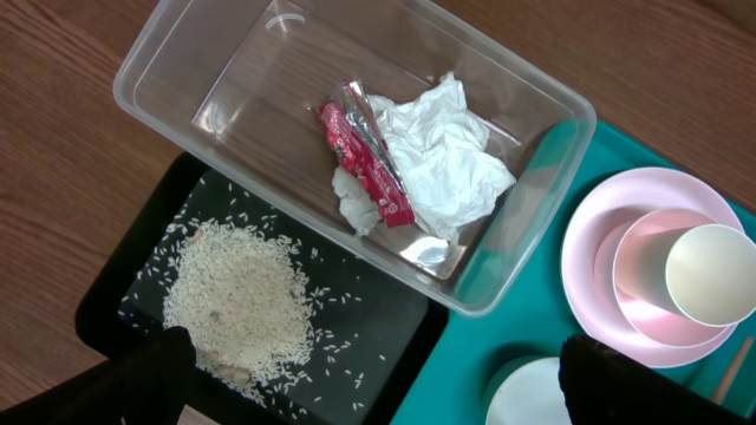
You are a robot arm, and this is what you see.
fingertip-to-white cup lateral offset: Right by 24 cm
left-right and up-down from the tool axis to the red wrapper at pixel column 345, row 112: Left by 3 cm; up by 1 cm
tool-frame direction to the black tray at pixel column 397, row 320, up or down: Down
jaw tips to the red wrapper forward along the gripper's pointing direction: 26 cm
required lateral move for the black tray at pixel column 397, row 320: Right
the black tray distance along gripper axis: 21 cm
